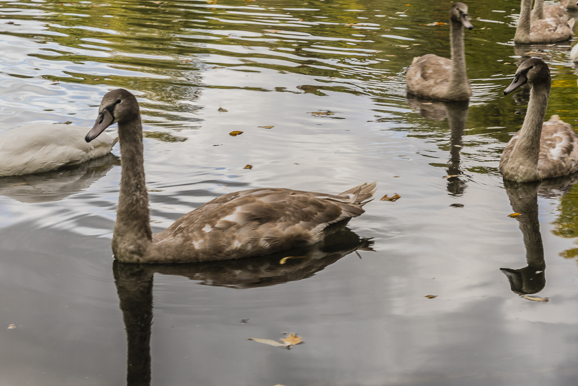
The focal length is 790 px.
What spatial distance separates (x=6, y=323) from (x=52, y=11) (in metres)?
13.6

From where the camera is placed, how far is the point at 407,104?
10.1m

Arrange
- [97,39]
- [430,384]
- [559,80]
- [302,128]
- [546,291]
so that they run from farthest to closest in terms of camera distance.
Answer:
1. [97,39]
2. [559,80]
3. [302,128]
4. [546,291]
5. [430,384]

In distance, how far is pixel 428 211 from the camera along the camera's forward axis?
6576 millimetres

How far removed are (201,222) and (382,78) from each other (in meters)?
6.18

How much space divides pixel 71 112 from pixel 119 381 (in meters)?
6.06

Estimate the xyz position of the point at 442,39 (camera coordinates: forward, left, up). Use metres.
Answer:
(13.64, -2.70, 2.70)

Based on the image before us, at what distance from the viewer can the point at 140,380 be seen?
4.46 m

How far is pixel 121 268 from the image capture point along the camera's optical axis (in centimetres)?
574

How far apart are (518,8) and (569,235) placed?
1156 cm

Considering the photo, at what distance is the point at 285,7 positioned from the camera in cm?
1736

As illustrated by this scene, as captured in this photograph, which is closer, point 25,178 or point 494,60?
point 25,178

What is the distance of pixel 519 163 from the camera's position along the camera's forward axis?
279 inches

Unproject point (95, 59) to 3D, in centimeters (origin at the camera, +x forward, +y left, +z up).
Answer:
(1266, 309, 214)

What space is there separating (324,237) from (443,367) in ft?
6.54

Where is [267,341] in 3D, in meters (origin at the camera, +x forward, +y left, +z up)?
(4.74, 0.12, -0.88)

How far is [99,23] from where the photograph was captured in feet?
51.9

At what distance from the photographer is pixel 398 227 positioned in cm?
631

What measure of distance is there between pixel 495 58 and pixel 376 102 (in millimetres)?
3294

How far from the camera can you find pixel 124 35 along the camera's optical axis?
14.6 meters

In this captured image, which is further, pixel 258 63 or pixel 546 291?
pixel 258 63

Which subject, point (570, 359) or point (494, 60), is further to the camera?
point (494, 60)

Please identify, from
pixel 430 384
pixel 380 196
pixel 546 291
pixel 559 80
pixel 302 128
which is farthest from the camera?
pixel 559 80
